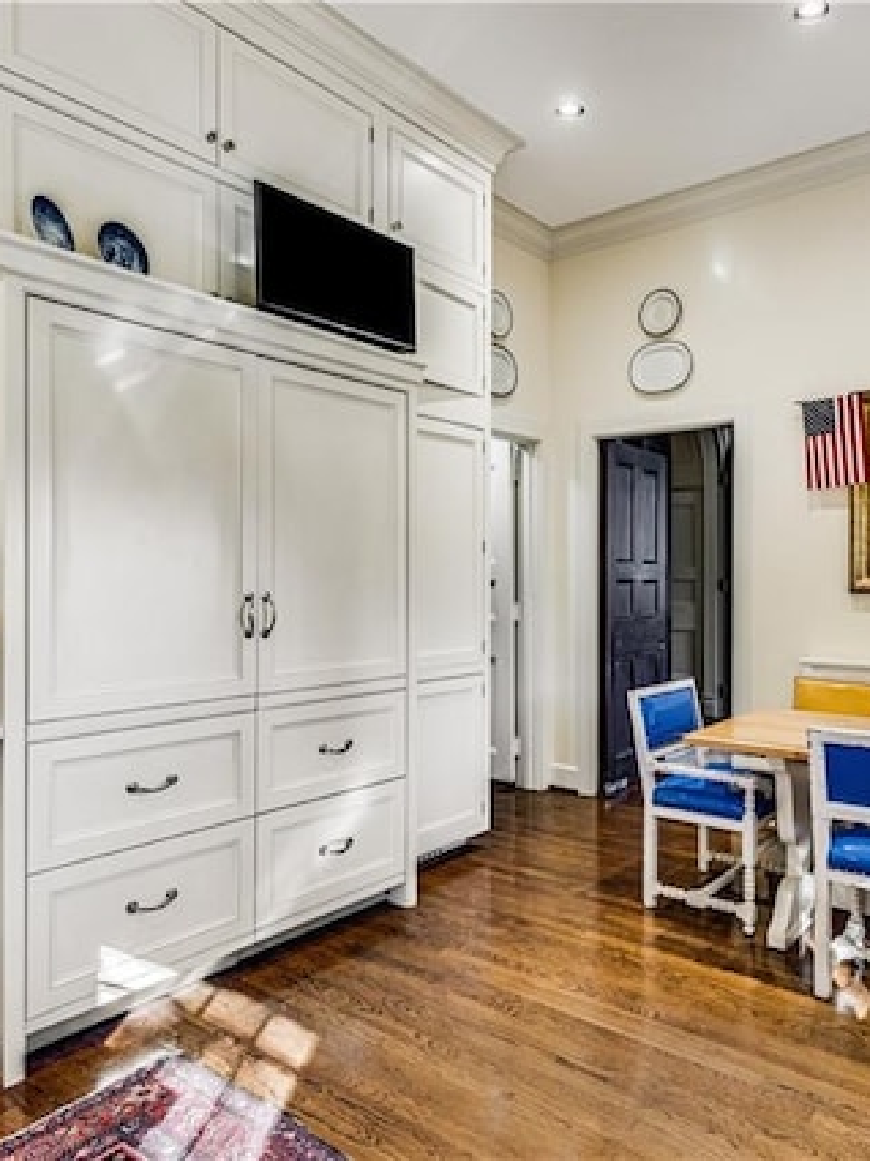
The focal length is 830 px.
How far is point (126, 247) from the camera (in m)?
2.506
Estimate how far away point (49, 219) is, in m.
2.346
